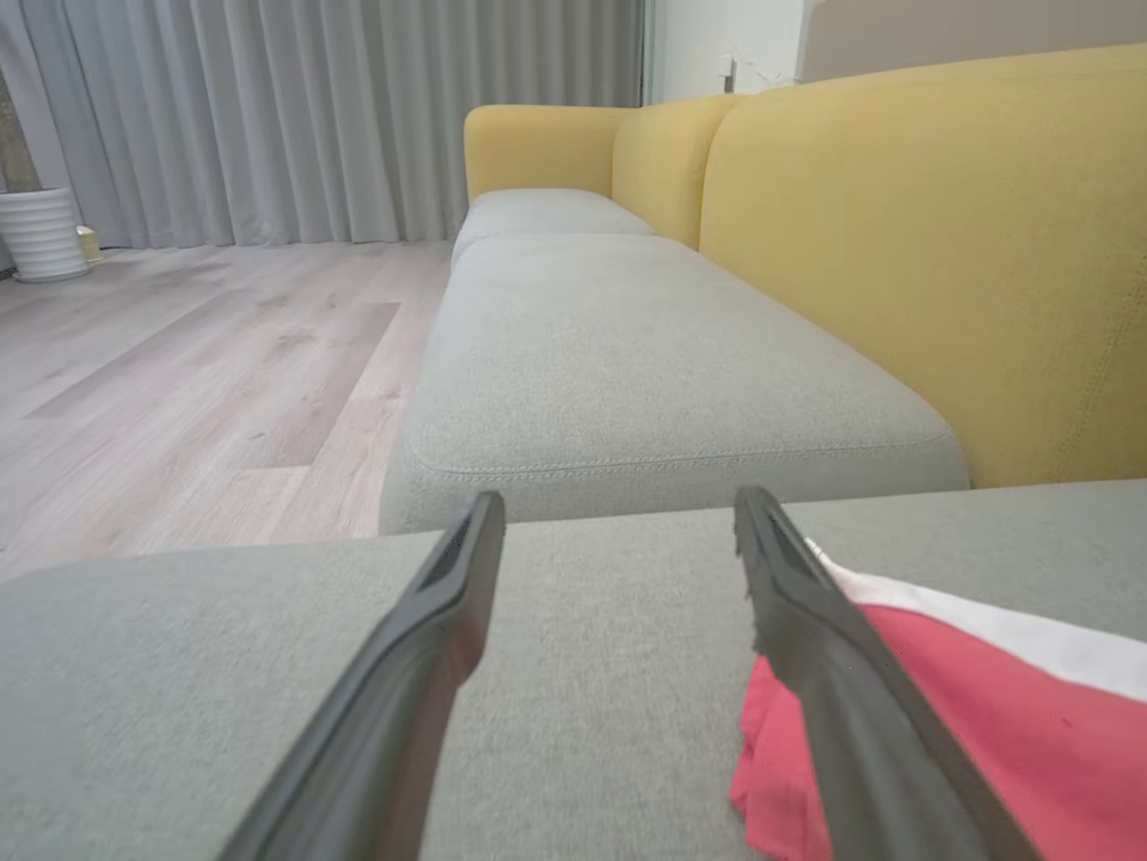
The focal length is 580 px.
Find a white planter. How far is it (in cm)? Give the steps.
Pixel: (37, 232)
Edge pixels: (5, 241), (74, 224)
Apparent span = sqrt((74 - 5)^2 + (241 - 224)^2) = 71 px
Physical span: about 27.6 cm
Depth = focal length * physical span / apparent span = 580 * 27.6 / 71 = 225.5 cm
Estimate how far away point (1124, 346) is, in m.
0.479
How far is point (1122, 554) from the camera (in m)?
0.319
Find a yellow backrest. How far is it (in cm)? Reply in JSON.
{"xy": [1044, 264], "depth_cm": 51.8}
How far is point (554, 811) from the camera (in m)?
0.190
